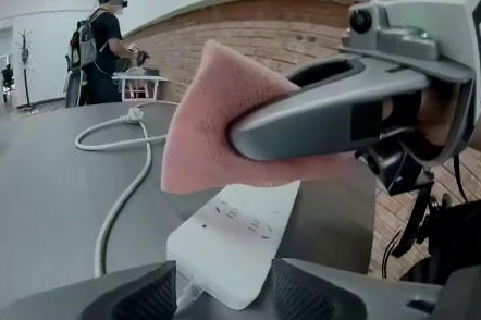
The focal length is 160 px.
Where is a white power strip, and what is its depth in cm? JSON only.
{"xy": [225, 248], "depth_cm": 13.0}
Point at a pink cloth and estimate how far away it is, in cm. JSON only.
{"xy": [230, 84], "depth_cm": 8.7}
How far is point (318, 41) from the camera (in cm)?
58.7
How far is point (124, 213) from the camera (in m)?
0.167
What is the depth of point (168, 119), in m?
0.452
